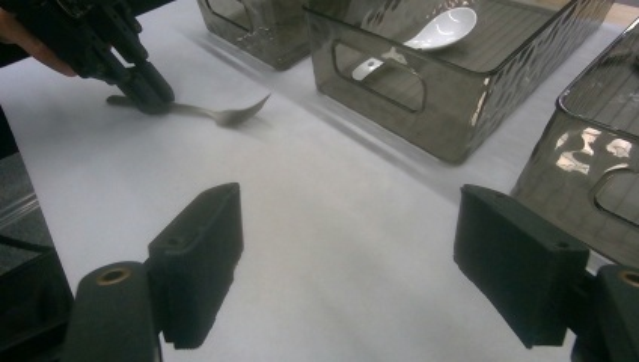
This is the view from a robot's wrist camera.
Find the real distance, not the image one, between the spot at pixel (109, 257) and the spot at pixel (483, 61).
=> 34.6cm
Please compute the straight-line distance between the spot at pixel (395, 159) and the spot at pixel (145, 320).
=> 21.2cm
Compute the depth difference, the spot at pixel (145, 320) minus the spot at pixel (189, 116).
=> -24.8cm
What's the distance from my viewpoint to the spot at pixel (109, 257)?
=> 21.7cm
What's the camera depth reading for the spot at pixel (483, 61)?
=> 30.2cm
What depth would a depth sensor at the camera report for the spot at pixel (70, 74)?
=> 24.8cm
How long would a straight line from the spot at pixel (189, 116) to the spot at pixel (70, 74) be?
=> 9.1cm
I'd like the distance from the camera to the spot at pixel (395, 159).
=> 24.3cm
